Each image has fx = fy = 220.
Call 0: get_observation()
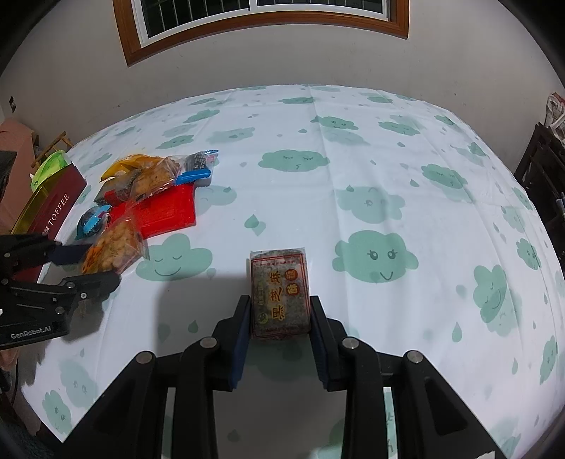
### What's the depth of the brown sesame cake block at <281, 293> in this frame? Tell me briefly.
The brown sesame cake block at <281, 293> sits about 4.3 inches away.

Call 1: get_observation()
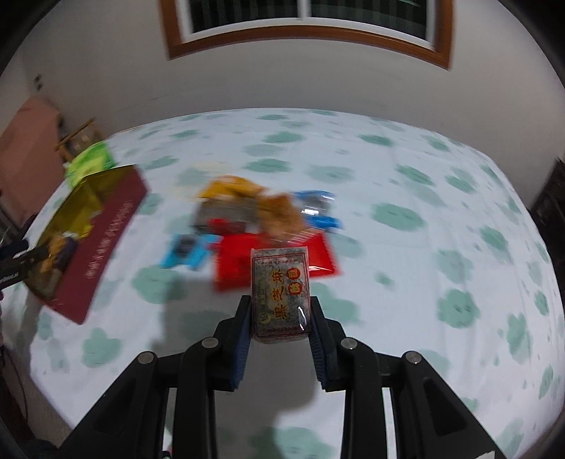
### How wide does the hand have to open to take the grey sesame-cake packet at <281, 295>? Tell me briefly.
Something like 1.2 inches.

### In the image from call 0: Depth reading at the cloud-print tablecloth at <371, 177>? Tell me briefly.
It's about 7.7 inches away.

